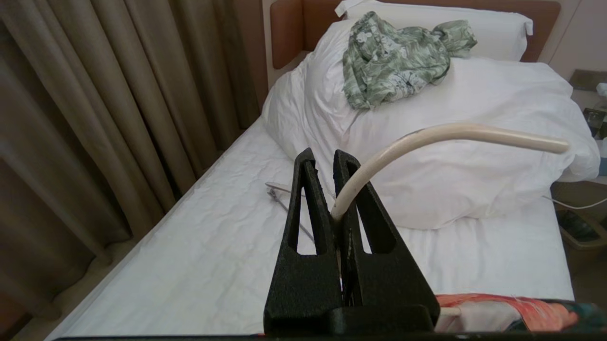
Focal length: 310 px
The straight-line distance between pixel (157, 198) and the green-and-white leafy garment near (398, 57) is 1480 millimetres.
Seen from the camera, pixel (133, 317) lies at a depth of 782 millimetres.
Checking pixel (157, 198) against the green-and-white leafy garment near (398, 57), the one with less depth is the green-and-white leafy garment near (398, 57).
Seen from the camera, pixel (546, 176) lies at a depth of 904 millimetres.
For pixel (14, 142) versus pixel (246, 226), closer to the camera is pixel (246, 226).
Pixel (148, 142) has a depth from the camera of 1587 millimetres.
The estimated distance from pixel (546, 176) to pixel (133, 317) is 1225 millimetres.
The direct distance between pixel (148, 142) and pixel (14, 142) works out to 509 millimetres.
